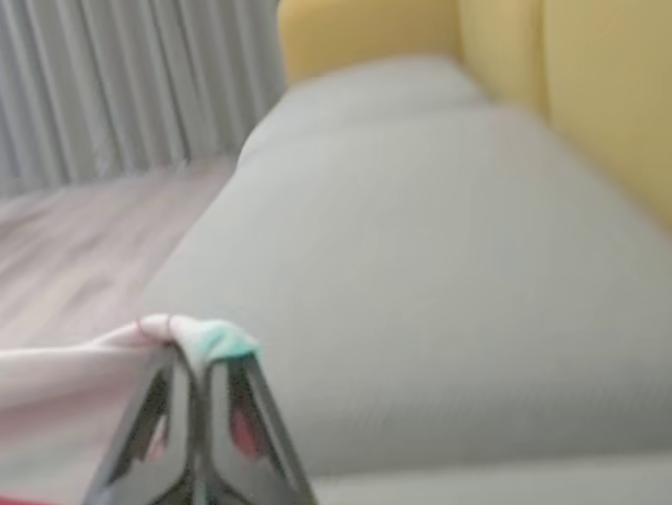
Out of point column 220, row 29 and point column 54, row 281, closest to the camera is point column 54, row 281.
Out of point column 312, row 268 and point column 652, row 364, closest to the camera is point column 652, row 364.
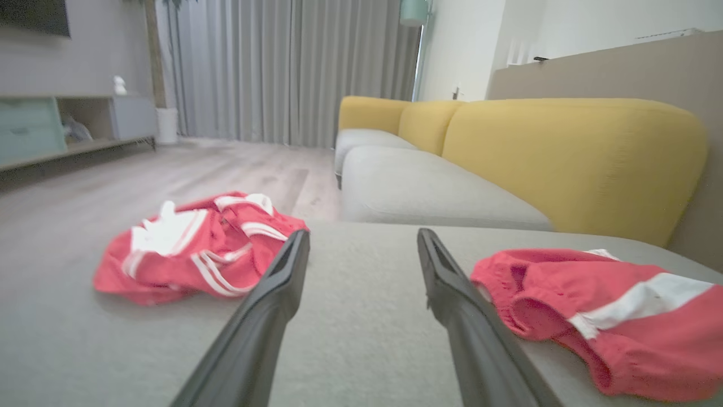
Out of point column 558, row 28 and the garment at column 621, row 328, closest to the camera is the garment at column 621, row 328.
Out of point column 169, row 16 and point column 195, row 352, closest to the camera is point column 195, row 352.
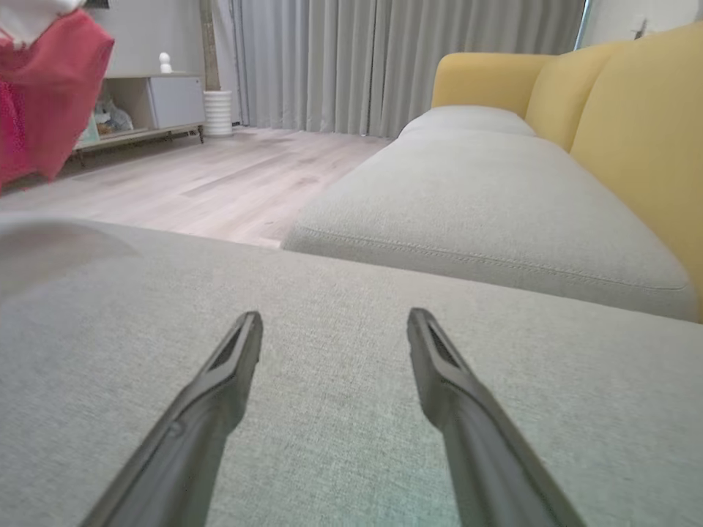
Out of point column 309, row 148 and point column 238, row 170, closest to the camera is point column 238, row 170.
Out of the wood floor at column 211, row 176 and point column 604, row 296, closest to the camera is point column 604, row 296.
